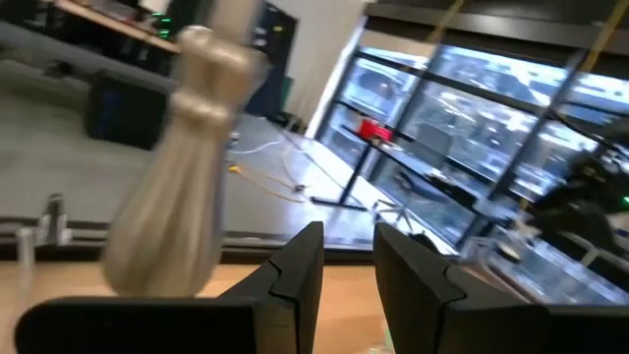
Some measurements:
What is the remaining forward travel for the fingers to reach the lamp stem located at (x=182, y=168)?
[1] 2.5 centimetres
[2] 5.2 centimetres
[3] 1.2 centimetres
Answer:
[2]
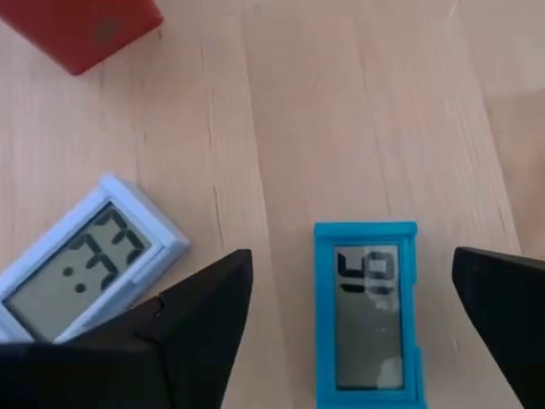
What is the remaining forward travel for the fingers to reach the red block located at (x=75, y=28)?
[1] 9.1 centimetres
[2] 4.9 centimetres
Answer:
[2]
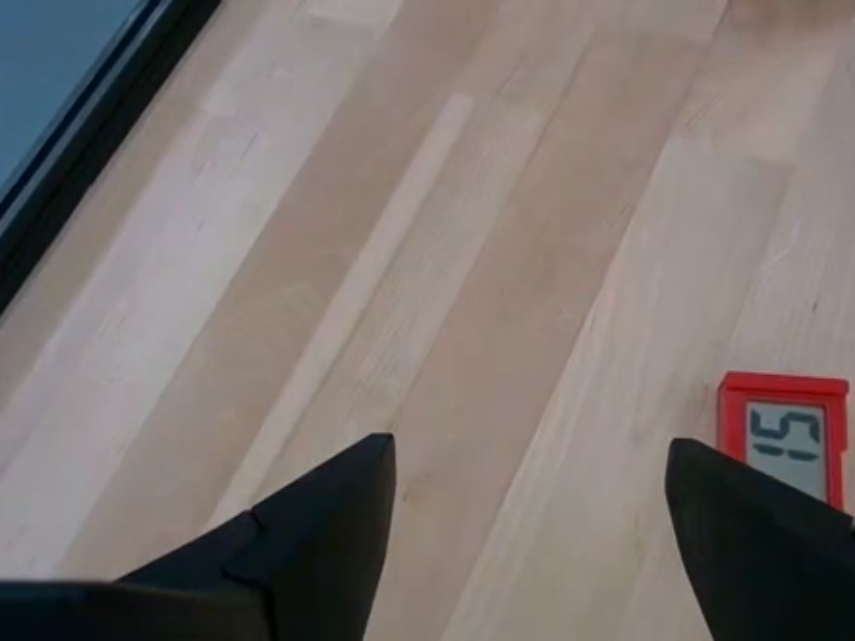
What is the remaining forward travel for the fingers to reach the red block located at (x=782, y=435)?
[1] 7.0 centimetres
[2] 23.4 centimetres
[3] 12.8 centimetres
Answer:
[1]
